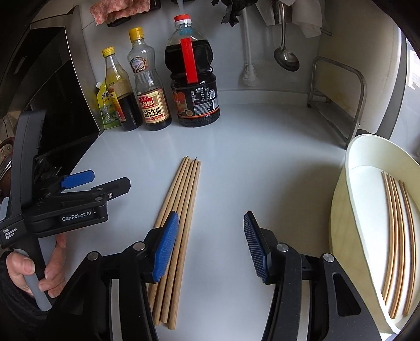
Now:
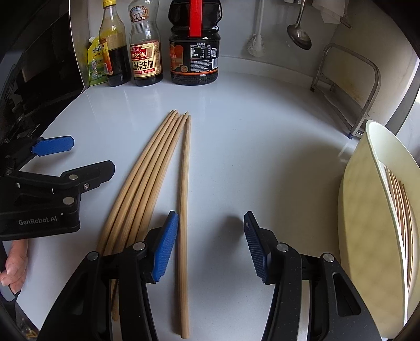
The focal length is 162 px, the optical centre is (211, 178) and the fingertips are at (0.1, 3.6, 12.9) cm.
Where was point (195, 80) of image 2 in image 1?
[201, 121]
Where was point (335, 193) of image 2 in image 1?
[330, 210]
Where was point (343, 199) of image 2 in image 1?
[333, 216]
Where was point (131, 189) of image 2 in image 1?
[158, 224]
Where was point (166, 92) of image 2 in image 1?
[177, 134]
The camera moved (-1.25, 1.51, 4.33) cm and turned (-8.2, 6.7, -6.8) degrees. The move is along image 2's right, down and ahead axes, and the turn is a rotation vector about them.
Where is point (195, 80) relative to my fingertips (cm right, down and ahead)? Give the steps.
Same point in image 1: (201, 121)
Lens distortion: too large to triangulate
Estimated depth ~ 27.0 cm
Right of the camera ~ -3.0 cm
Down from the camera ~ -19.0 cm
From the fingertips = (right, down, depth) - fingertips = (-3.0, -19.0, 27.0) - (0.1, 3.6, 12.9) = (-3.1, -22.6, 14.1) cm
Between the fingers? no
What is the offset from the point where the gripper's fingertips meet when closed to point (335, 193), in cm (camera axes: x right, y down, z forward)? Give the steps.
Same point in image 1: (330, 210)
Lens distortion: too large to triangulate
Estimated depth ~ 14.9 cm
Right of the camera ~ 14.9 cm
Down from the camera ~ 1.8 cm
From the fingertips = (right, down, depth) - fingertips = (14.9, 1.8, 14.9) - (0.1, 3.6, 12.9) = (14.8, -1.8, 2.0) cm
Between the fingers? no
